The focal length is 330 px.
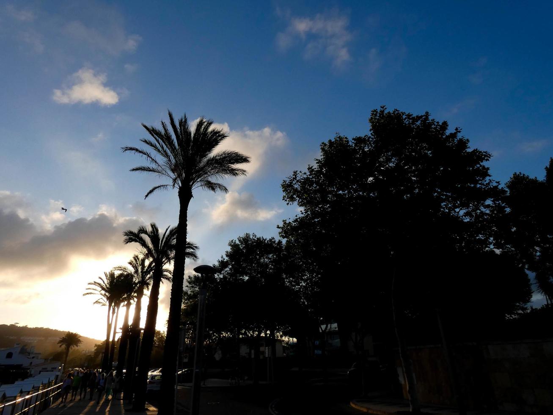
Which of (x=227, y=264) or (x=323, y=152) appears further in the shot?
(x=227, y=264)

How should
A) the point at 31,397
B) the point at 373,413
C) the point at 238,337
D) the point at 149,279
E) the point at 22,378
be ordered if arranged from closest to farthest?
the point at 31,397 → the point at 373,413 → the point at 149,279 → the point at 238,337 → the point at 22,378

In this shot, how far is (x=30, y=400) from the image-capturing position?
13.1m

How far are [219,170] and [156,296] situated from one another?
9562 mm

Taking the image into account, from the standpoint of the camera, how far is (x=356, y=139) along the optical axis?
57.1ft

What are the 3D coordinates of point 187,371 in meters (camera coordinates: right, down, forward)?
(-10.77, 19.87, 39.41)

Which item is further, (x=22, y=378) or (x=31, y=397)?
(x=22, y=378)

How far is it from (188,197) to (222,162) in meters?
2.59

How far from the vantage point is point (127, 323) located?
3744 centimetres

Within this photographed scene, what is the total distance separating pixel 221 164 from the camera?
16.4 meters

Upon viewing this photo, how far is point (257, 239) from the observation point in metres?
37.4

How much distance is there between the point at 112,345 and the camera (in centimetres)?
4316

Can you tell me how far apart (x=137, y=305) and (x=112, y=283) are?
13.9 meters

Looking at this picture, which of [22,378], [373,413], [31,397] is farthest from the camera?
[22,378]

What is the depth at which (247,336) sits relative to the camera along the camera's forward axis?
133 ft

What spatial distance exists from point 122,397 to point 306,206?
73.2 feet

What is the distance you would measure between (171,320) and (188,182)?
6.15 m

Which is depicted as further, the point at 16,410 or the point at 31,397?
the point at 31,397

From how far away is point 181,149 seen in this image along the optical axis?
51.1 feet

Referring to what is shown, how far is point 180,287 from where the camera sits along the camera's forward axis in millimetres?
13297

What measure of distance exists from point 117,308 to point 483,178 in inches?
2013

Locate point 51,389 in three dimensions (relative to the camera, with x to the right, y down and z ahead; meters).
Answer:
(-13.38, 10.80, 19.33)

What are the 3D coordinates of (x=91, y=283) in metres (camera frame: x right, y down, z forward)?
(-26.12, 10.71, 45.84)
